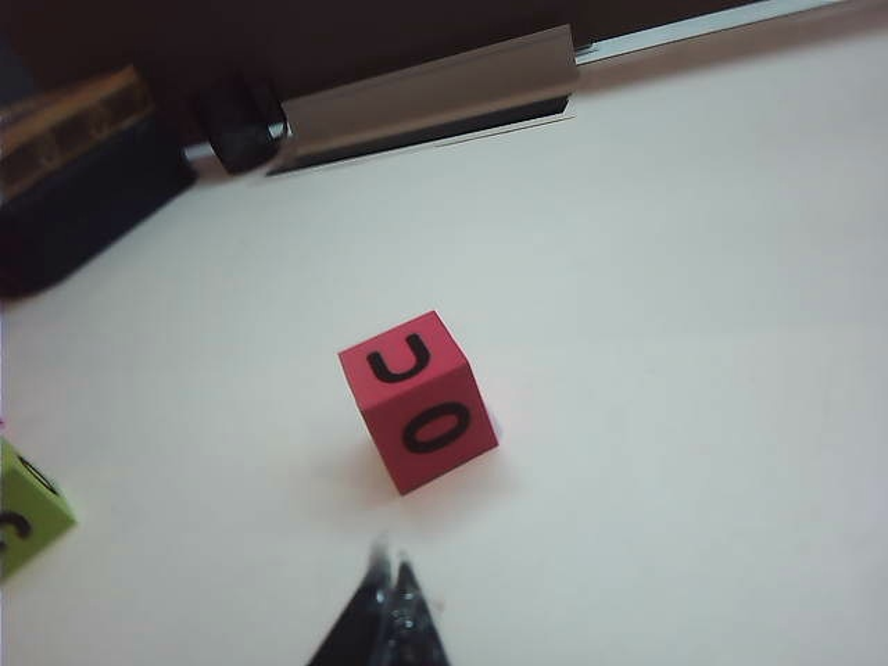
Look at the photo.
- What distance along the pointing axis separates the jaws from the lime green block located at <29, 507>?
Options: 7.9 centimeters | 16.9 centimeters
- 16.9 centimeters
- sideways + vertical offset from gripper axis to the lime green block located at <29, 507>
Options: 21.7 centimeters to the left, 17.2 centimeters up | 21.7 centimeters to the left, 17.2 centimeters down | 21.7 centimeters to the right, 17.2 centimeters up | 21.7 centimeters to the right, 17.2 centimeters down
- 21.7 centimeters to the left, 17.2 centimeters down
